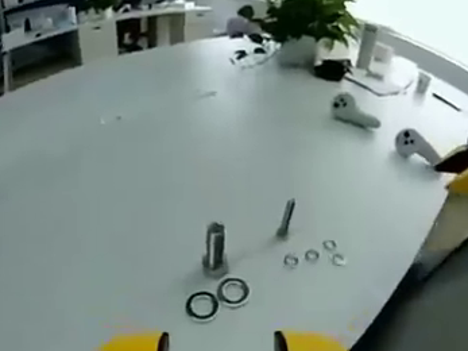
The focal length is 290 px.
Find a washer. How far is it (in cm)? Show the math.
Pixel: (235, 301)
Edge pixels: (218, 284), (247, 299)
Apparent size = √((247 - 218)² + (299 - 284)²) = 33 px
True size ≈ 3.6 cm
Distance = focal length · true size / apparent size = 290 · 3.6 / 33 = 31.6 cm
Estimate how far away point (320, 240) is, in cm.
35.7
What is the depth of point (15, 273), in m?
0.30
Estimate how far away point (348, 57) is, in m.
1.11
